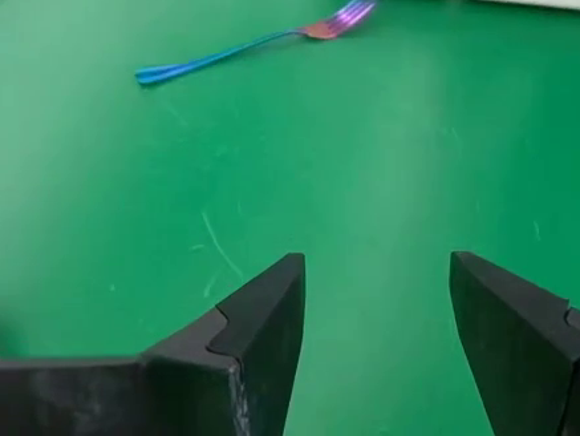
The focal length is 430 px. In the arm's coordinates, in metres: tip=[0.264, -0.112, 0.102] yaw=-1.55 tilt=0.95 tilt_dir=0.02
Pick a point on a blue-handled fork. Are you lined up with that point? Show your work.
Blue-handled fork: at (178, 69)
Where the gripper would land if lowered straight down: (363, 378)
Error right in the picture ≈ -0.139 m
Error up in the picture ≈ 0.233 m
Picture right, in the arm's axes = (cos(yaw), sin(yaw)) = (cos(-1.55), sin(-1.55)) = (0.021, -1.000)
Picture up, in the arm's axes = (-sin(yaw), cos(yaw)) = (1.000, 0.021)
Move = error right × picture right + error up × picture up = -0.139 × (0.021, -1.000) + 0.233 × (1.000, 0.021) = (0.230, 0.144) m
Target = tip + move = (0.264, -0.112) + (0.230, 0.144) = (0.494, 0.032) m
Distance to move = √(0.230² + 0.144²) = 0.271 m
Lined up (within 0.02 m)? 0.271 ≥ 0.02, so no
